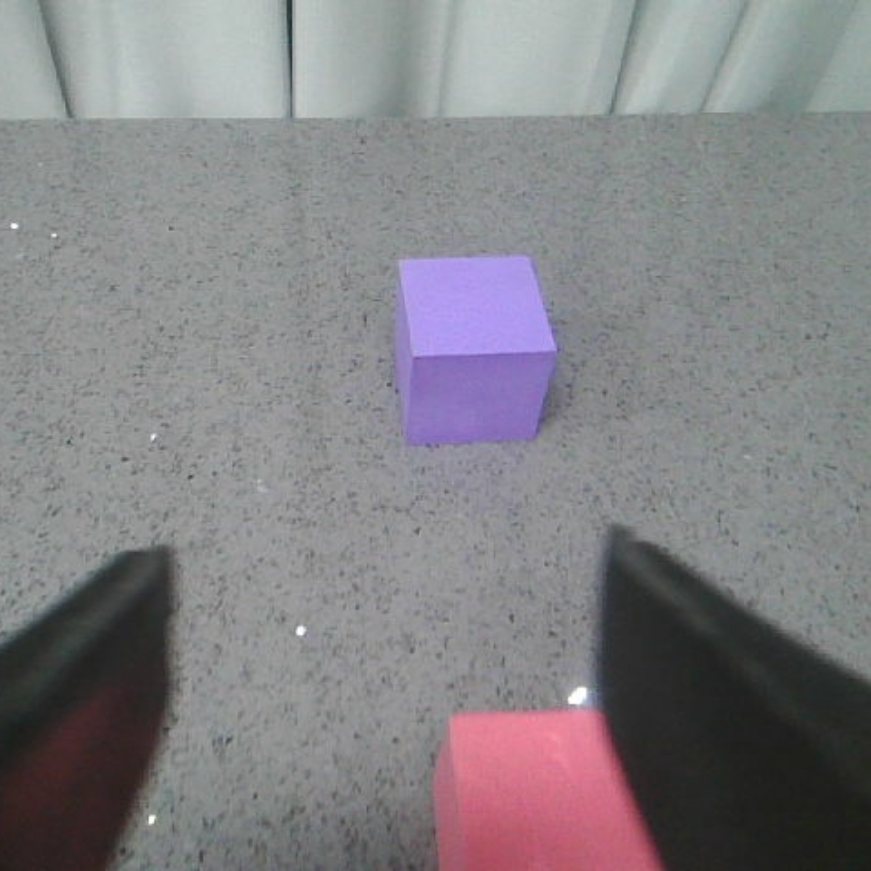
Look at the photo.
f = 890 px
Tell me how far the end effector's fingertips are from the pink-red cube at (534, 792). 16.4cm
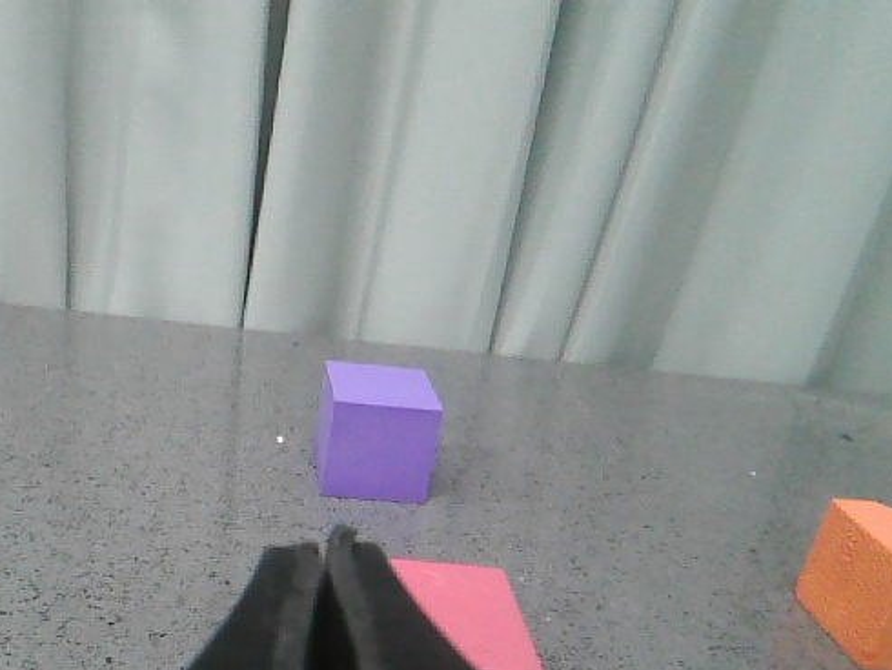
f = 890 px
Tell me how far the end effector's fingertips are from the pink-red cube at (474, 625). 21.5cm
